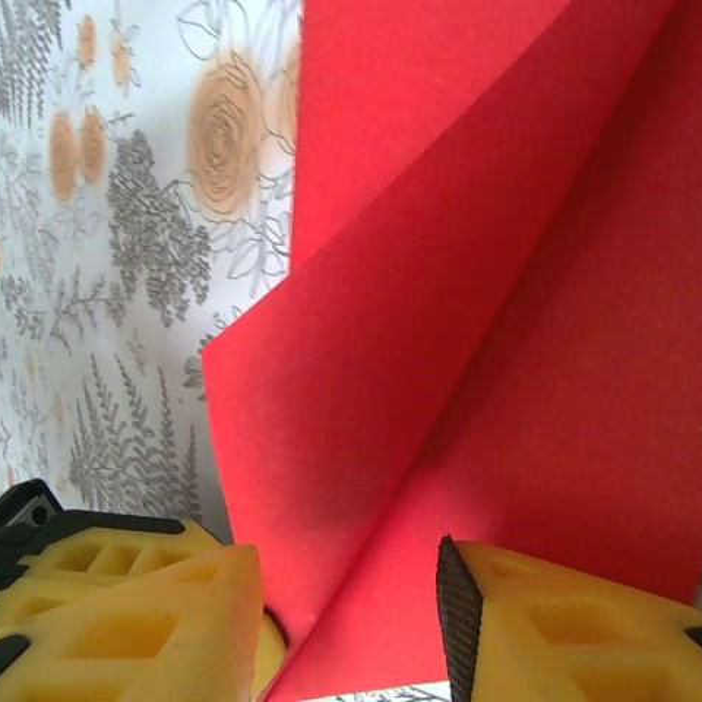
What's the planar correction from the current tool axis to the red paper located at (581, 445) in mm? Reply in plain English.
That's 34 millimeters right and 22 millimeters up.

